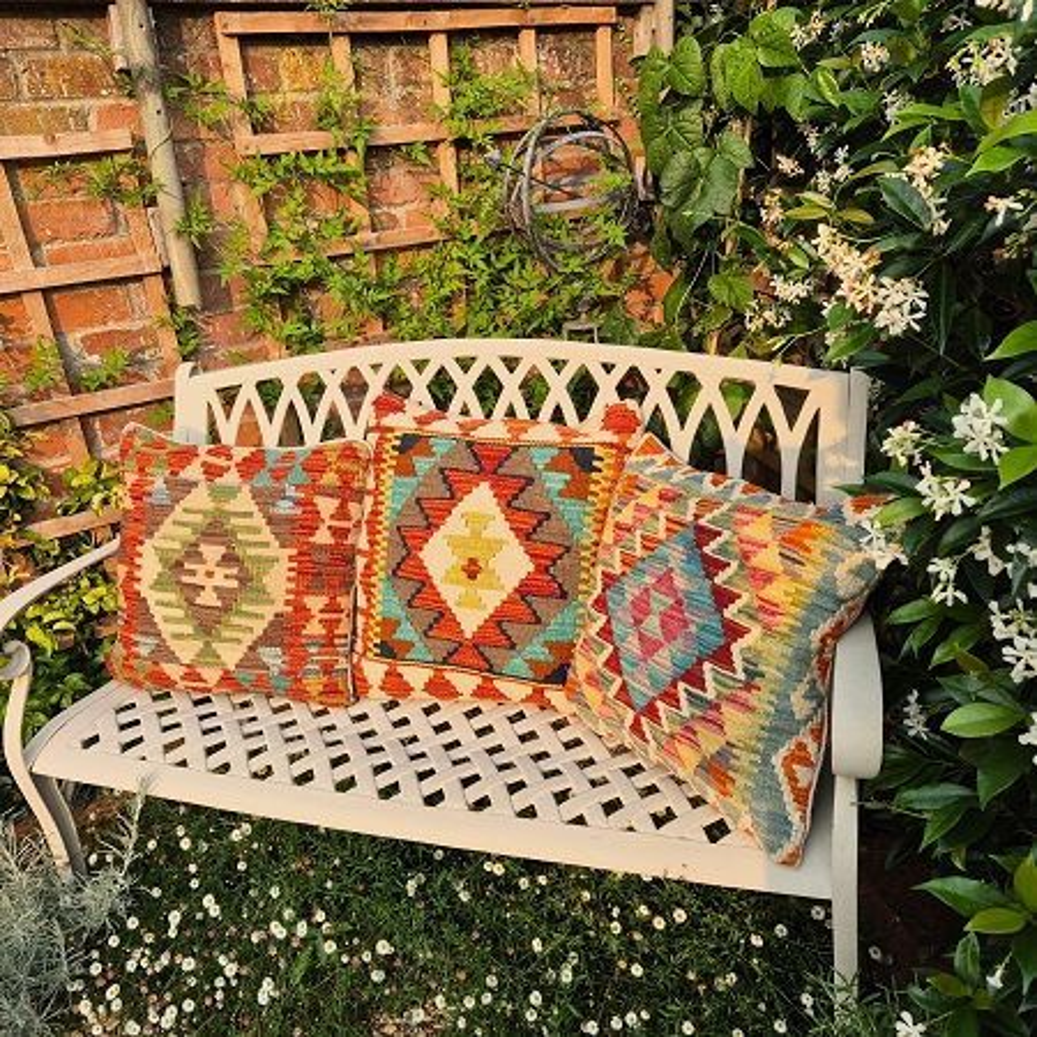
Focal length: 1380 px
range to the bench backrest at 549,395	202.5 cm
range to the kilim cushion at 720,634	170.3 cm
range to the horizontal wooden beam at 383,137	224.9 cm
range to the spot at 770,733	166.8 cm
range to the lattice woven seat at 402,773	179.9 cm
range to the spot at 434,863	201.8 cm
